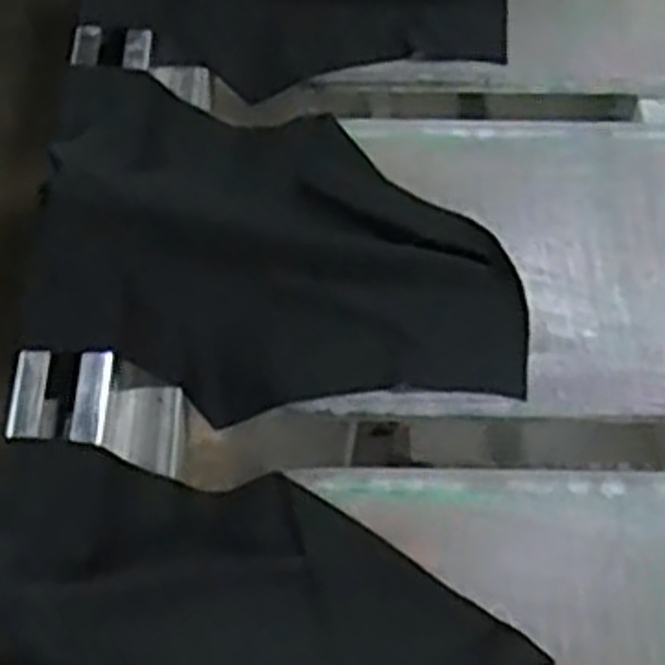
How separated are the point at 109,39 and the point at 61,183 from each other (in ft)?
0.38

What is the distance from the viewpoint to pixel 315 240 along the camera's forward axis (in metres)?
0.59

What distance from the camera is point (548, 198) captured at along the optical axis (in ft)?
2.00

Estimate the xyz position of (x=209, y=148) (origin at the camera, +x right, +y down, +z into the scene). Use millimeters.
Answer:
(-68, -102, 601)

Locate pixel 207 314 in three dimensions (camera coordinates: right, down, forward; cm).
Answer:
(-6.5, -1.0, 56.4)

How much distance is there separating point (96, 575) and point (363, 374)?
0.17 metres

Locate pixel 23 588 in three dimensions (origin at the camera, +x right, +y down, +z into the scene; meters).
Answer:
(-0.131, 0.108, 0.463)

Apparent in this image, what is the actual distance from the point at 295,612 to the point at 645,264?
264 mm

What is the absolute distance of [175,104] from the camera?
2.028 feet

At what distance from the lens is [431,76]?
64.6cm

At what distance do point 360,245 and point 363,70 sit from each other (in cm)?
11.6

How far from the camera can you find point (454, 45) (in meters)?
0.65

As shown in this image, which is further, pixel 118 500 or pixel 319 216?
pixel 319 216

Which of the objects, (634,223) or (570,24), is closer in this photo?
(634,223)

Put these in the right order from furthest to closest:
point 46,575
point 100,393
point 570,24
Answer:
point 570,24 > point 100,393 > point 46,575

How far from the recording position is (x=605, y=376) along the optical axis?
0.56 m

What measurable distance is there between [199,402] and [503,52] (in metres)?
0.28

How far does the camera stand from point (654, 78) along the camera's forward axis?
0.66 metres

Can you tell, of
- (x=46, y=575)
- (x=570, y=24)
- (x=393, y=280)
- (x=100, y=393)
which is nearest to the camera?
(x=46, y=575)

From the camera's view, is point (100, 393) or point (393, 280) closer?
point (100, 393)

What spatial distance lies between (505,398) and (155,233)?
0.648 feet

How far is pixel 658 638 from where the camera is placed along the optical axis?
1.644 ft

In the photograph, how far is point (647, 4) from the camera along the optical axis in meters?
0.68
